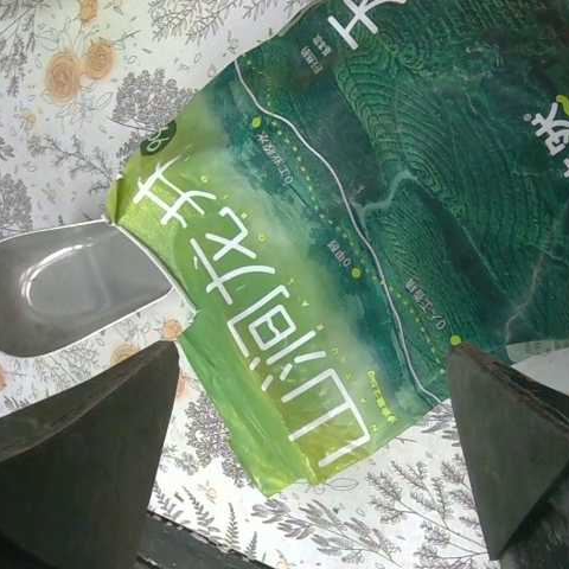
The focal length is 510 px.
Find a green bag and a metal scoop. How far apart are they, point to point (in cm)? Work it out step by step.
Green bag: pixel (426, 186), depth ~ 21.5 cm
Metal scoop: pixel (63, 279), depth ~ 35.6 cm
Gap in the image plane ~ 22.5 cm
Depth gap = 35.6 - 21.5 = 14.1 cm
Total distance = sqrt(gap in the image plane**2 + depth gap**2) = sqrt(22.5**2 + 14.1**2) = 26.6 cm
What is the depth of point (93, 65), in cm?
38.8
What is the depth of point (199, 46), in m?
0.346
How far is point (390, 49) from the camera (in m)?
0.204
